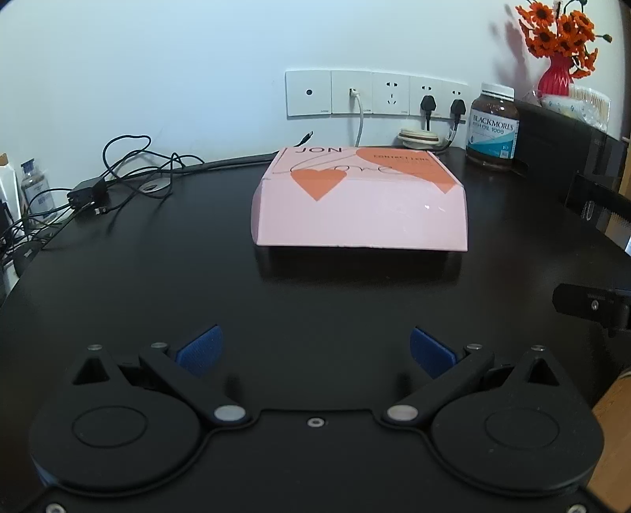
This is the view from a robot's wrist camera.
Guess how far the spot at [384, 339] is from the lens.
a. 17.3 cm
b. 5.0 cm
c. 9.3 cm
a.
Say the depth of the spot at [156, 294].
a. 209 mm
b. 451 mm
a.
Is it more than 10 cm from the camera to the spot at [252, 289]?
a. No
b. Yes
b.
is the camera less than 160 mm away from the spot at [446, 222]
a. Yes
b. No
b.
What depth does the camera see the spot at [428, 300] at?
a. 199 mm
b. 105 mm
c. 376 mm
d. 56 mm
a.
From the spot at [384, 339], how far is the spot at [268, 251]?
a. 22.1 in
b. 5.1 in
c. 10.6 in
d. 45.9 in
b.
